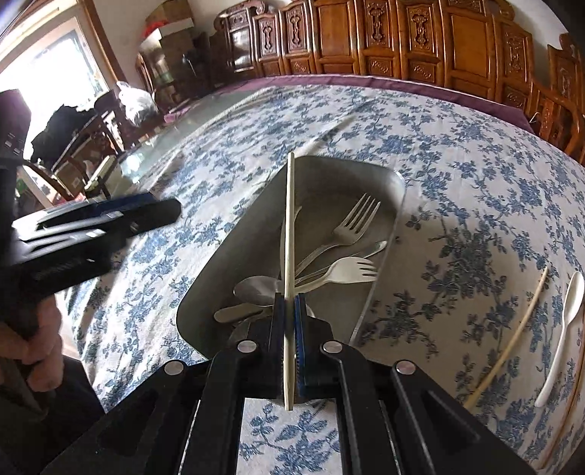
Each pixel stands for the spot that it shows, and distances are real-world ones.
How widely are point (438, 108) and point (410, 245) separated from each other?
0.395 meters

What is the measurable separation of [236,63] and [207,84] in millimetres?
270

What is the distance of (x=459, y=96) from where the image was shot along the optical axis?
25.83 inches

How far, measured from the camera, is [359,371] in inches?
2.59

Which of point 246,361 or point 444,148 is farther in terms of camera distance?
point 444,148

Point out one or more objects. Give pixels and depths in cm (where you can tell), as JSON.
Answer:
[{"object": "floral tablecloth", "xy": [461, 146], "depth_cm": 28.5}, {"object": "white spoon", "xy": [562, 339]}, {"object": "metal tray", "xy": [399, 200], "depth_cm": 19.5}, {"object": "pale chopstick", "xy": [289, 230]}]

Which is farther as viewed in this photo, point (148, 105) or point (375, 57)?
point (148, 105)

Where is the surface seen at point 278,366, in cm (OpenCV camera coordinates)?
(-0.5, 4.5, 7.3)

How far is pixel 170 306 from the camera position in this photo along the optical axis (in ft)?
0.723

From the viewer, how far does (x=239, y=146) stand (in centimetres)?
40.7

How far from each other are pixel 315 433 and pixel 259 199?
0.662ft

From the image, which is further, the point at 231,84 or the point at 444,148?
the point at 231,84

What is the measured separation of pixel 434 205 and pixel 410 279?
0.334ft

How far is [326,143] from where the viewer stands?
34.6cm

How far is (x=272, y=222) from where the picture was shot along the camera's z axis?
0.233 meters

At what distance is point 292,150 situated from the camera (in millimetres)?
354

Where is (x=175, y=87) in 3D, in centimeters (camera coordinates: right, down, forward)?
(-84.3, -109.8, 129.4)

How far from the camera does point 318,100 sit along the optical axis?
48.4 centimetres
